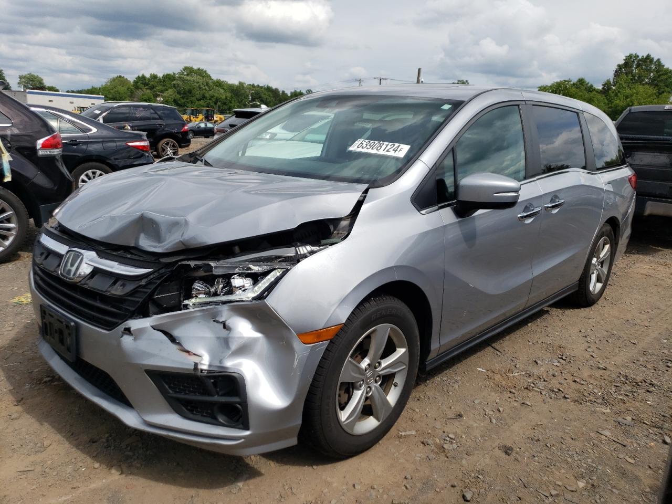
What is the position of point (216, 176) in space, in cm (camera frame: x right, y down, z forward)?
(-62, -39, 291)

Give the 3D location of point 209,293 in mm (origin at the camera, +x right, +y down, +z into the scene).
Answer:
(-497, 162, 2221)

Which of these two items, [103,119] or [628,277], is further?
[103,119]

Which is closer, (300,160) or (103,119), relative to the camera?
(300,160)

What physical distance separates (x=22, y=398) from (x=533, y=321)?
372 cm

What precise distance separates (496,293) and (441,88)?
132cm

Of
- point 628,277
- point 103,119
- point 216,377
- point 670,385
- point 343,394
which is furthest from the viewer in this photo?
point 103,119

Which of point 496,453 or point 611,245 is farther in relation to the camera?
point 611,245

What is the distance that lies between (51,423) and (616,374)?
11.3ft

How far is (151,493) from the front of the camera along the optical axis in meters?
2.35

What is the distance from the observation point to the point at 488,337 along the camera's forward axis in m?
3.50

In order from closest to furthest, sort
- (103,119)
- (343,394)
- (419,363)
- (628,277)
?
(343,394) < (419,363) < (628,277) < (103,119)

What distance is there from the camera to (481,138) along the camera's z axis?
3238 millimetres

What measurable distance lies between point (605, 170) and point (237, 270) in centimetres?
369

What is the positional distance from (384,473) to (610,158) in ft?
11.9

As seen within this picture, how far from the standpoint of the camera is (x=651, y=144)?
281 inches

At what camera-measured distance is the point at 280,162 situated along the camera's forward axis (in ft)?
10.5

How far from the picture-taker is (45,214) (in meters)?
5.54

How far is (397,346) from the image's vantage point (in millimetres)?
2734

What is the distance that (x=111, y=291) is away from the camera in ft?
7.43

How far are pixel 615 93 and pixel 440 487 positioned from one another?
289ft

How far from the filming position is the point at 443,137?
298 centimetres

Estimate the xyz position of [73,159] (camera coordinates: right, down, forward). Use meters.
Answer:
(-3.74, -1.31, 8.03)
